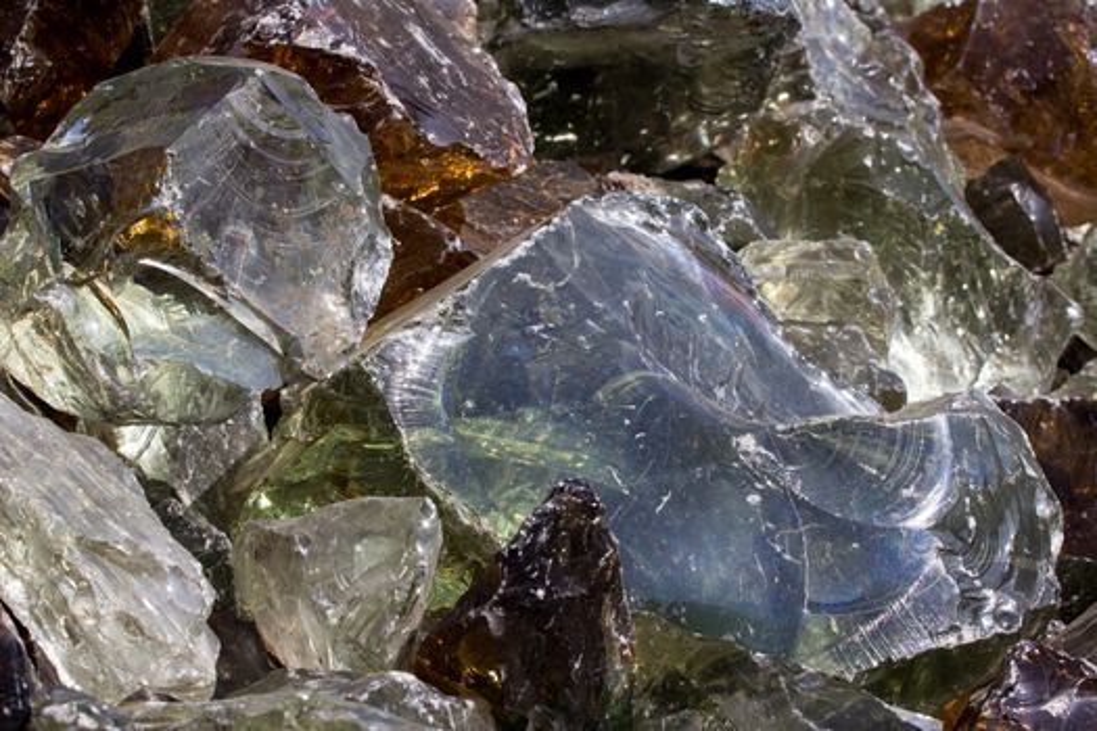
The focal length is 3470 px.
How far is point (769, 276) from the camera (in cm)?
111.8
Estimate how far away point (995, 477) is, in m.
0.95
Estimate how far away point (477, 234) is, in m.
1.05
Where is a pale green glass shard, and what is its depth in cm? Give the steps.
Pixel: (713, 445)
Endpoints: (400, 314), (1052, 602)
Size in the image = √((1052 − 400)² + (602 − 314)²) = 713 px
Actual size ≈ 19.0 cm
Depth = focal length × actual size / size in the image = 3470 × 19.0 / 713 = 92.5 cm
